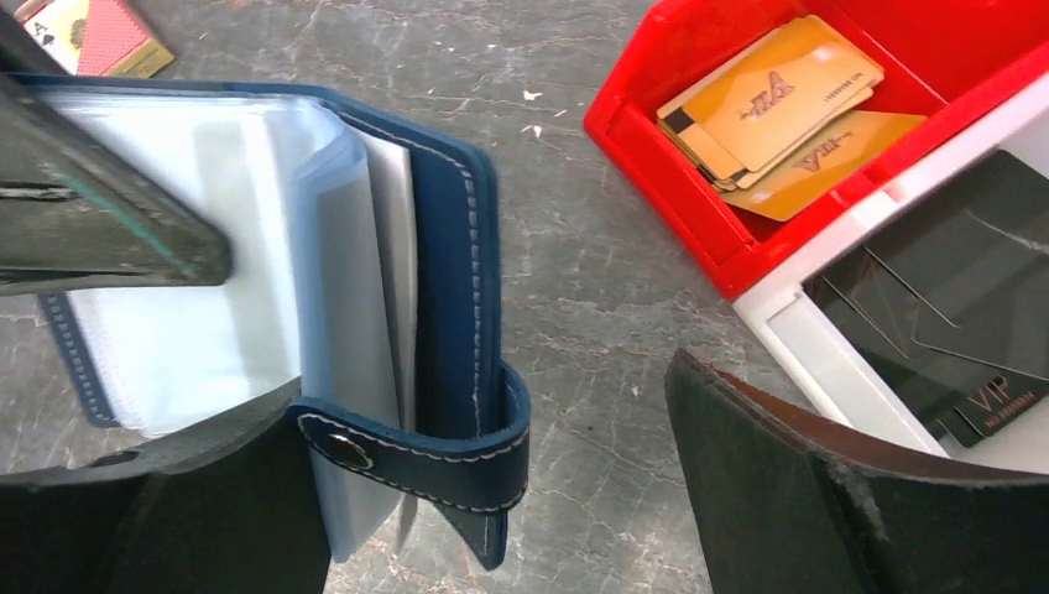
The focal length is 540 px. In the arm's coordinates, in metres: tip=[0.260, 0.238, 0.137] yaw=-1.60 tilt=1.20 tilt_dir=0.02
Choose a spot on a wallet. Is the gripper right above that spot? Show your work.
Wallet: at (449, 467)
Going straight down, the gripper lands at: (516, 358)
Error right in the picture ≈ -0.004 m
Error up in the picture ≈ -0.029 m
Picture right, in the arm's axes = (cos(yaw), sin(yaw)) = (cos(-1.60), sin(-1.60)) = (-0.029, -1.000)
Picture up, in the arm's axes = (-sin(yaw), cos(yaw)) = (1.000, -0.029)
Move = error right × picture right + error up × picture up = -0.004 × (-0.029, -1.000) + (-0.029) × (1.000, -0.029) = (-0.029, 0.005) m
Goal = tip + move = (0.260, 0.238) + (-0.029, 0.005) = (0.231, 0.243) m
Length of the move = √((-0.029)² + 0.005²) = 0.029 m
Lined up (within 0.02 m)? 0.029 ≥ 0.02, so no
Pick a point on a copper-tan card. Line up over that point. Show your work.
Copper-tan card: at (861, 133)
Going straight down, the gripper lands at: (516, 358)
Error right in the picture ≈ 0.156 m
Error up in the picture ≈ 0.125 m
Picture right, in the arm's axes = (cos(yaw), sin(yaw)) = (cos(-1.60), sin(-1.60)) = (-0.029, -1.000)
Picture up, in the arm's axes = (-sin(yaw), cos(yaw)) = (1.000, -0.029)
Move = error right × picture right + error up × picture up = 0.156 × (-0.029, -1.000) + 0.125 × (1.000, -0.029) = (0.120, -0.160) m
Goal = tip + move = (0.260, 0.238) + (0.120, -0.160) = (0.380, 0.078) m
Length of the move = √(0.120² + (-0.160)²) = 0.200 m
Already lined up (within 0.02 m)? 0.200 ≥ 0.02, so no
